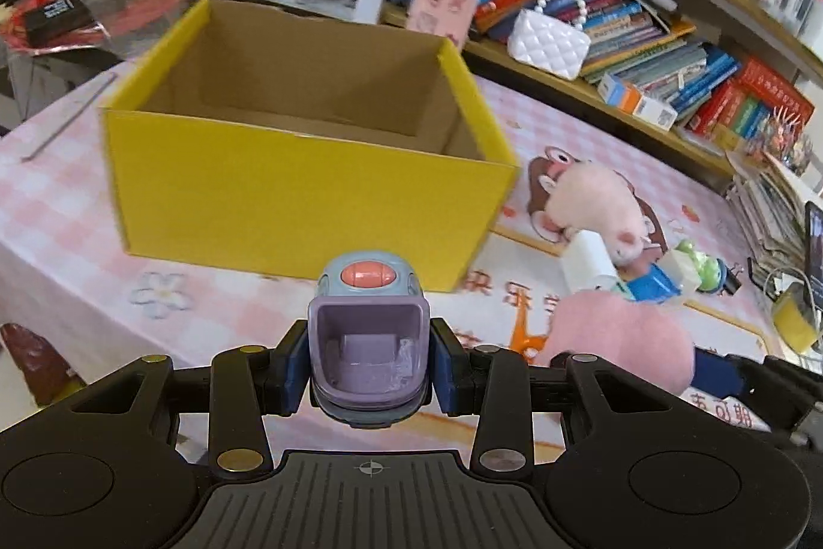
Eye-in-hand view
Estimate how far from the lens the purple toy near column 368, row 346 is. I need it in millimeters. ~124 millimeters
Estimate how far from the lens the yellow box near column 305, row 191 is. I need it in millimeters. ~251 millimeters
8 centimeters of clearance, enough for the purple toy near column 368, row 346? Yes
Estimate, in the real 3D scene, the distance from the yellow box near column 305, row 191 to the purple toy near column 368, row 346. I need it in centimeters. ~14.2 centimeters
